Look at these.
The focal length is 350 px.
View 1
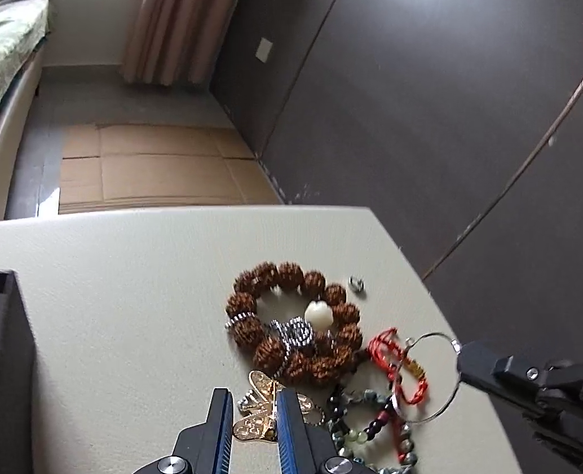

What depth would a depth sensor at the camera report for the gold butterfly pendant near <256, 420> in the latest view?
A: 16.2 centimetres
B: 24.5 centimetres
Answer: A
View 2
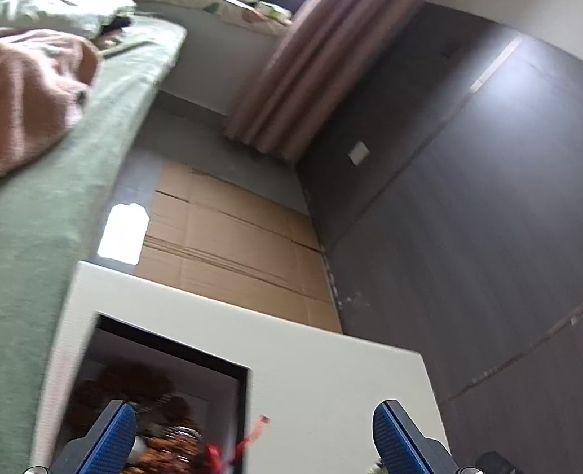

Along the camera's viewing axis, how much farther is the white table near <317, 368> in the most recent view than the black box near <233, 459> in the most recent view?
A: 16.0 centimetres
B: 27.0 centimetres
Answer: A
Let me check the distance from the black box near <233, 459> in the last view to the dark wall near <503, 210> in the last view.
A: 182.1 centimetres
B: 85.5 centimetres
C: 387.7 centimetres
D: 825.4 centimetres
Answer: B
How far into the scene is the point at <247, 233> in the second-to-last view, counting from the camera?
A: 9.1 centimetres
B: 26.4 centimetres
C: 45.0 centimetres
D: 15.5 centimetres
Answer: B
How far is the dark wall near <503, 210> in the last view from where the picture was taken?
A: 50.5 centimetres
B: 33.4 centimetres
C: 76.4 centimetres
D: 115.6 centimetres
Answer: C
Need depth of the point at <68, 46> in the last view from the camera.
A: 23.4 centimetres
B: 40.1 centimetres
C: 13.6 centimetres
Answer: B
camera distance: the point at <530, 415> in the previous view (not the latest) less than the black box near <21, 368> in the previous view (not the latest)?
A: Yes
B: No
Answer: B
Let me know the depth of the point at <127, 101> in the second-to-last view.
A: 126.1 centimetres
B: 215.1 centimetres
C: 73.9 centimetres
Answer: A
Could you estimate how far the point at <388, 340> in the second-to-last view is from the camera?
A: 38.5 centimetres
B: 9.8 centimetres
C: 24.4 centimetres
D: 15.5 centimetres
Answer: C
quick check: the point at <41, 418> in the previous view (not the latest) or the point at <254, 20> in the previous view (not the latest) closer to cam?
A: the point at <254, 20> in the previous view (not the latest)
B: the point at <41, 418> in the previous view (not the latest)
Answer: B
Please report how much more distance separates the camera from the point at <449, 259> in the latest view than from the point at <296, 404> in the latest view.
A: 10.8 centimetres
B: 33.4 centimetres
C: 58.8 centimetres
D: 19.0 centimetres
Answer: C
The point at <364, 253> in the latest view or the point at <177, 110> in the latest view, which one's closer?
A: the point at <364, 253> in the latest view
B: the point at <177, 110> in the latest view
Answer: A
